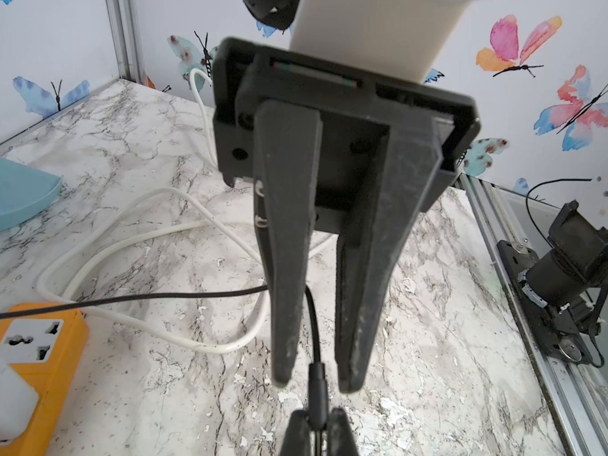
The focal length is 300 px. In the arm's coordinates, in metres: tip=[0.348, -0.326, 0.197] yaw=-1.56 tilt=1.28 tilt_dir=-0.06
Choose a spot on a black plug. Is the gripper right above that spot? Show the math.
Black plug: at (319, 404)
Going straight down, the gripper lands at: (310, 421)
Error right in the image ≈ 0.000 m
Error up in the image ≈ 0.001 m
Image right, in the arm's axes = (cos(yaw), sin(yaw)) = (cos(-1.56), sin(-1.56)) = (0.011, -1.000)
Image up, in the arm's axes = (-sin(yaw), cos(yaw)) = (1.000, 0.011)
Move = error right × image right + error up × image up = 0.000 × (0.011, -1.000) + 0.001 × (1.000, 0.011) = (0.001, 0.000) m
Goal = tip + move = (0.348, -0.326) + (0.001, 0.000) = (0.349, -0.326) m
Distance to move = √(0.001² + 0.000²) = 0.001 m
Lined up (within 0.02 m)? 0.001 < 0.02, so yes
